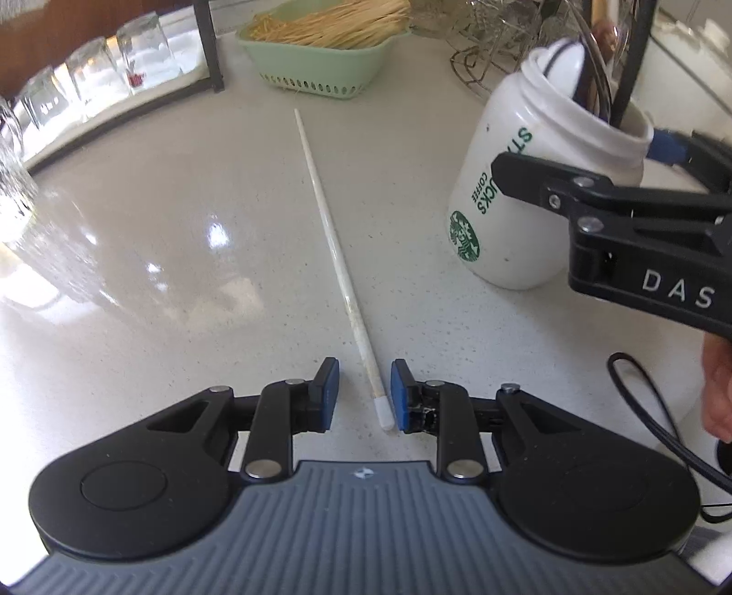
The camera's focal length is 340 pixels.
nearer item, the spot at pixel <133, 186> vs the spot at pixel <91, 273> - The spot at pixel <91, 273>.
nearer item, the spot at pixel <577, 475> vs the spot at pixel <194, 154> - The spot at pixel <577, 475>.
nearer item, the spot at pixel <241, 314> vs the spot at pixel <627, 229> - The spot at pixel <627, 229>.
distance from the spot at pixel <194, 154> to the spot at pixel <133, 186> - 5.7 cm.
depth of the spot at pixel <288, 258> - 19.9 cm.
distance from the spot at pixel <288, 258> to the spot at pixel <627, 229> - 17.2 cm.
